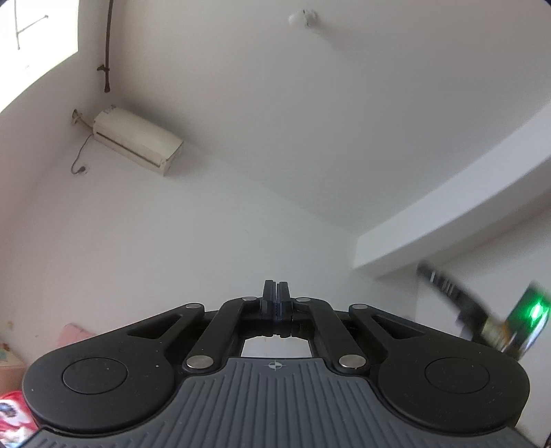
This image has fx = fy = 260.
> How far from the camera would you say the spot at (93, 186) is?
around 140 centimetres
> How far from the camera would you say the spot at (89, 233) is?
around 130 centimetres
> How far from the camera would you say the spot at (232, 427) is?
around 4 centimetres
> How far from the camera would you say the spot at (236, 213) is?
around 169 centimetres
> How far from the camera would you say the spot at (110, 193) is?
around 143 centimetres
> How far from the camera would you say the spot at (205, 359) is?
around 6 centimetres
